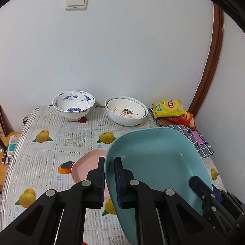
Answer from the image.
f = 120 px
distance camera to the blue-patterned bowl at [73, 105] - 20 in
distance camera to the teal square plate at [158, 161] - 6 in
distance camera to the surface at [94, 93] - 22 in
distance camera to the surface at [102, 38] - 16 in
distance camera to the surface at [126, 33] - 16 in
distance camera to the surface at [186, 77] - 24 in
